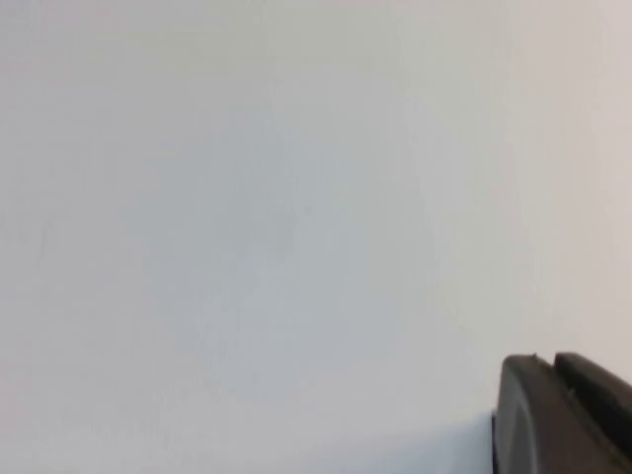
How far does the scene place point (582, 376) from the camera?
0.099 metres

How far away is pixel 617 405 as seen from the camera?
0.089 metres

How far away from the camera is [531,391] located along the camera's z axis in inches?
3.68

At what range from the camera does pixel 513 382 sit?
104mm

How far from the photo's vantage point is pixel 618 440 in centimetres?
8.5

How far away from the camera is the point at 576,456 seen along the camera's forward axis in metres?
0.075

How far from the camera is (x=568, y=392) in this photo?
9.4 cm
